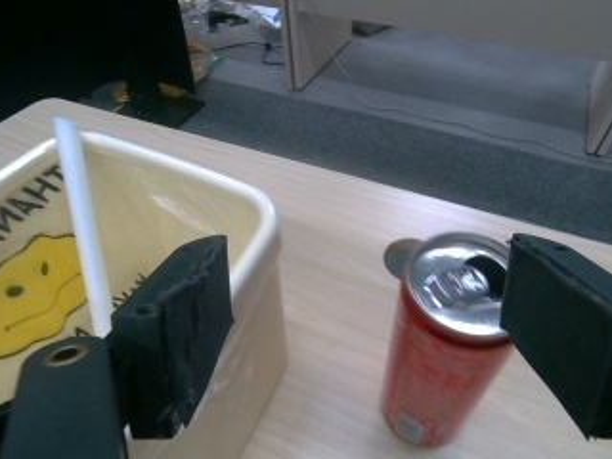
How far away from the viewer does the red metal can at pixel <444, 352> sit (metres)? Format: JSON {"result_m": 0.167}
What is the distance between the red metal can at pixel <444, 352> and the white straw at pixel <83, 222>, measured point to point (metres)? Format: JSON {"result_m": 0.198}
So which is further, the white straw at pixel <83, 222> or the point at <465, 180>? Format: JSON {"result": "point at <465, 180>"}
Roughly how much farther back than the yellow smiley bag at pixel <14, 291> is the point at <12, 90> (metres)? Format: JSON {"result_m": 1.058}
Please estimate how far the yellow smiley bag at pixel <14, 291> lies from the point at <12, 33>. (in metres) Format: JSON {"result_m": 1.373}
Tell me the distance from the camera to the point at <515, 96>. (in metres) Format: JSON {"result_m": 1.680}
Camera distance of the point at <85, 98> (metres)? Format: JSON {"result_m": 1.550}
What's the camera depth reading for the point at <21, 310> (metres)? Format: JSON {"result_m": 0.261}
